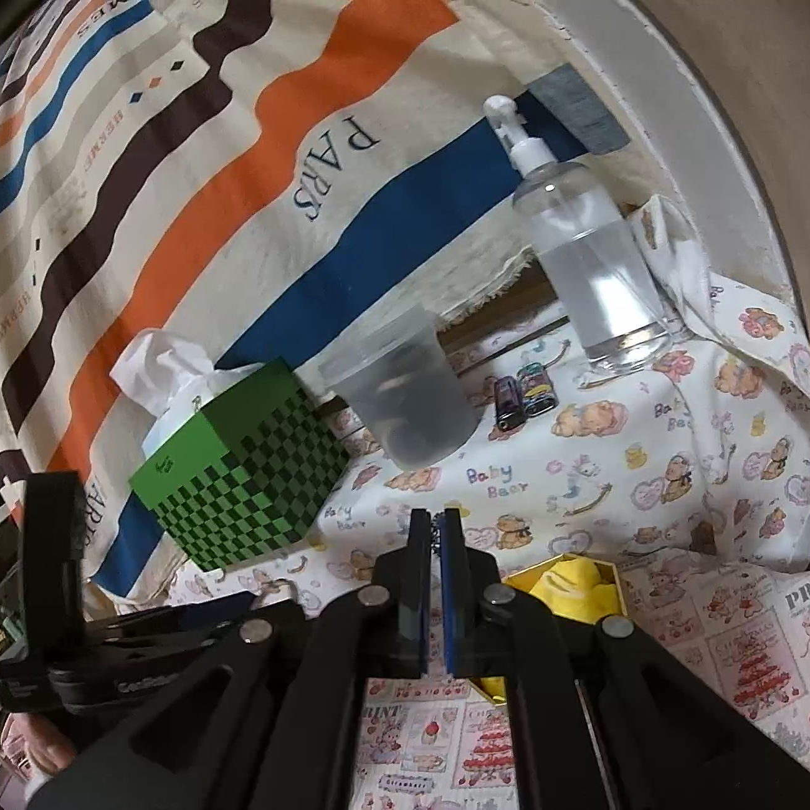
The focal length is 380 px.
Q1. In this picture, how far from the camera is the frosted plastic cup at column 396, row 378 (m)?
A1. Around 0.258 metres.

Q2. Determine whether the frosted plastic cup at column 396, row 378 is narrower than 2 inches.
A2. No

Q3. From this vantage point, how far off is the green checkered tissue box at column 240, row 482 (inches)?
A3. It's about 10.5 inches away.

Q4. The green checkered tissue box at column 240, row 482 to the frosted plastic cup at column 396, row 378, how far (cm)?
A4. Just about 14.6 centimetres.

